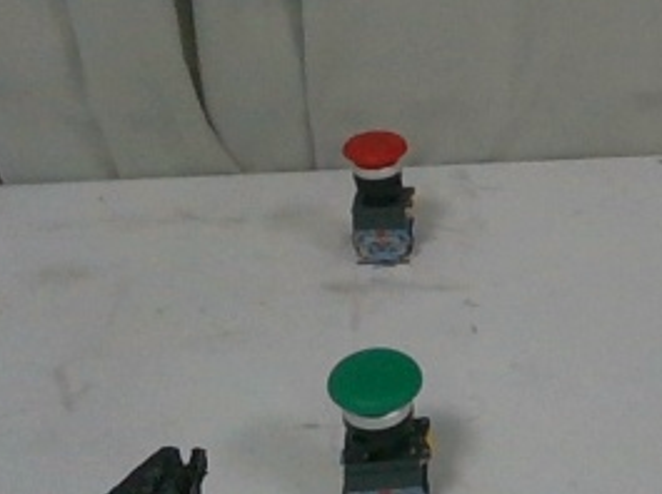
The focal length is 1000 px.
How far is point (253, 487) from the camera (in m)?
0.456
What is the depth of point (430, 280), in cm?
59.6
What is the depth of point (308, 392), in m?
0.512
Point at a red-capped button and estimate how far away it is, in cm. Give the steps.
Pixel: (375, 148)
Edge pixels: (343, 150), (405, 150)
Span in pixels = 405 − 343 = 62 px
Physical span ≈ 3.7 cm
Distance from the camera = focal length × physical span ÷ span in pixels = 1000 × 3.7 ÷ 62 = 59.7 cm
